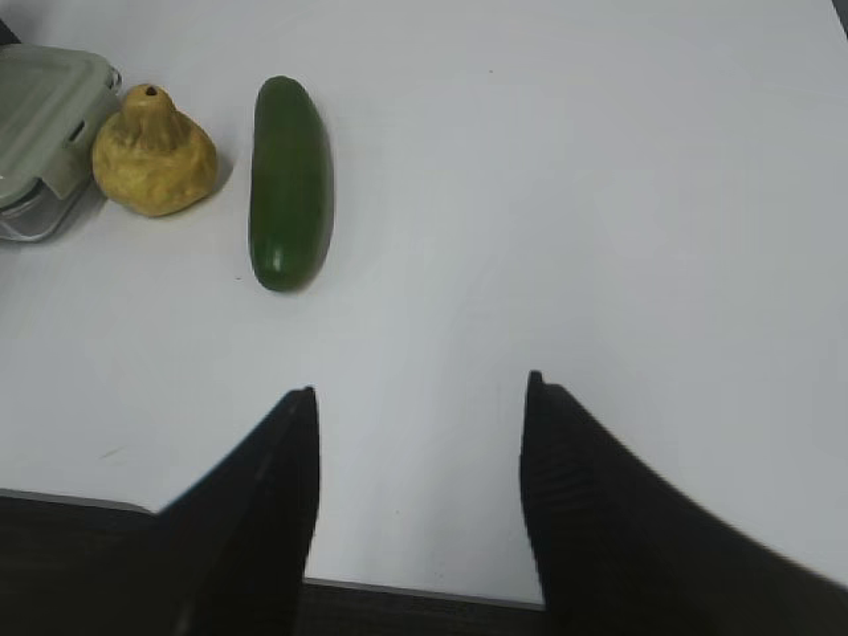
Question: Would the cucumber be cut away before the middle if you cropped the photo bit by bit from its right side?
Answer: No

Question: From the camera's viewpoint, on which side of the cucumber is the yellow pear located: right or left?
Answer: Left

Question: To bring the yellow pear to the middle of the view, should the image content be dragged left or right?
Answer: Right

